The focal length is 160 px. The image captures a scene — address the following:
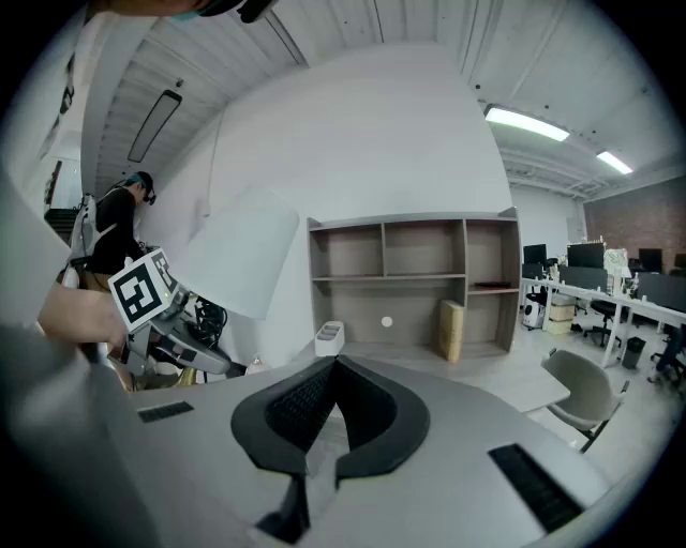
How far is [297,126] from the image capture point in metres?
0.806

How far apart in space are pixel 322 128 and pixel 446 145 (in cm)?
68.8

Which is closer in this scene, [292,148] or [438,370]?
[438,370]

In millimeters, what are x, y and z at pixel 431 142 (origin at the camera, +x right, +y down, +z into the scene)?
(449, -646, 619)

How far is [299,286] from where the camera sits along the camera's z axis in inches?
34.38

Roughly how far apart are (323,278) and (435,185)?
67.6 cm

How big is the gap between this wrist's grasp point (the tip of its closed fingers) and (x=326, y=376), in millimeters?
19

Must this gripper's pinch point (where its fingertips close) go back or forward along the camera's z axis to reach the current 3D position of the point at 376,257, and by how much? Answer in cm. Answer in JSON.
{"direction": "forward", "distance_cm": 64.4}

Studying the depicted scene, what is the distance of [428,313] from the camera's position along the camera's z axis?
707 millimetres

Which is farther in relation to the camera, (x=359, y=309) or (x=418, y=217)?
(x=359, y=309)

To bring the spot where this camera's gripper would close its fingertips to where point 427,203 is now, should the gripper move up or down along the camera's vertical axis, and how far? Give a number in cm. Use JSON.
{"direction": "up", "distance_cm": 36.9}

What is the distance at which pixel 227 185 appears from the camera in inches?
39.26

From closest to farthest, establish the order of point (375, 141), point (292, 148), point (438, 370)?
point (438, 370) → point (375, 141) → point (292, 148)

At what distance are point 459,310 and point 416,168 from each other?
2.169 ft

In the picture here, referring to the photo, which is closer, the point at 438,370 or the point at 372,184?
the point at 438,370

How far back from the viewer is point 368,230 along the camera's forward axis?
2.406 feet

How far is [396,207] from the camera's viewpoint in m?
0.703

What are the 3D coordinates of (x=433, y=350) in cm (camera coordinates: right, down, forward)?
(42.3, 35.8, 64.4)

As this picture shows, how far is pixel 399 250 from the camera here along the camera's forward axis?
720mm

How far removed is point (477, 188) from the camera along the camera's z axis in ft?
1.914

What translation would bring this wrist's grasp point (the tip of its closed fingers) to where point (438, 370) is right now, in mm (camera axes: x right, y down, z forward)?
(373, 316, 393)

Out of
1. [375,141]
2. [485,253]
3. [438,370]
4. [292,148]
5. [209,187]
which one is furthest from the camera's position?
[209,187]

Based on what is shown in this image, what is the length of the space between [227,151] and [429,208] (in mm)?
1548

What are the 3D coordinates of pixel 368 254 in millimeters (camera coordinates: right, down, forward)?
(128, -87, 762)

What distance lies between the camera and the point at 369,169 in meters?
0.720

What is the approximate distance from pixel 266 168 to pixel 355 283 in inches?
35.94

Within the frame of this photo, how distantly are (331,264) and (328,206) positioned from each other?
30.3cm
